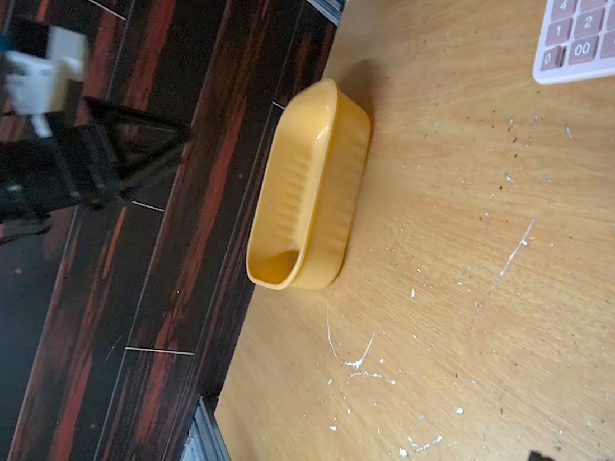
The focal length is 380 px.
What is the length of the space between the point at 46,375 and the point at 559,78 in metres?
0.761

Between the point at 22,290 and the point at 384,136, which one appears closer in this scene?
the point at 384,136

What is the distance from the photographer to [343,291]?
0.438 meters

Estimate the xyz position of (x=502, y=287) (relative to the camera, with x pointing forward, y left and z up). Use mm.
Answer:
(263, -149, -40)

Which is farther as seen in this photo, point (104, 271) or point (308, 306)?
point (104, 271)

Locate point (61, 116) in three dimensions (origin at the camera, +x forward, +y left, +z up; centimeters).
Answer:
(35.4, 19.8, 8.5)

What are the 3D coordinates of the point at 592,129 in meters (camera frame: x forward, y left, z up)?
(0.238, -0.197, 0.065)

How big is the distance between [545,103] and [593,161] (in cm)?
6.5

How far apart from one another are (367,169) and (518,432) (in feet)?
1.035

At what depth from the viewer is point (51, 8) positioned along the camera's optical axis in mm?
561

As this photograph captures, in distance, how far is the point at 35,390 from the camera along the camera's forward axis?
63.0 cm

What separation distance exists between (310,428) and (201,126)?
47.2cm

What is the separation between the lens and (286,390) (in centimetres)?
49.1

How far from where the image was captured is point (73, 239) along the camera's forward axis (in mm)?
617

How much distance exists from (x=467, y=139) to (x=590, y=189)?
126 mm

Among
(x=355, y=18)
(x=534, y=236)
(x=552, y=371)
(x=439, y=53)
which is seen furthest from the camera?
(x=355, y=18)

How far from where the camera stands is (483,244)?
28.9 centimetres

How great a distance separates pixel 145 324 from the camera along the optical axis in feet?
2.236

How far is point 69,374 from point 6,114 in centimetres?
36.1

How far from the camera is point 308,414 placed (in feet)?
1.425

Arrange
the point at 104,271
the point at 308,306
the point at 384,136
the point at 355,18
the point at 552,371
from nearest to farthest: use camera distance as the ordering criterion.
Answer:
the point at 552,371 → the point at 384,136 → the point at 308,306 → the point at 355,18 → the point at 104,271

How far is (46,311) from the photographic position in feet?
2.030

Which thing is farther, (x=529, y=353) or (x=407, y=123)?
(x=407, y=123)
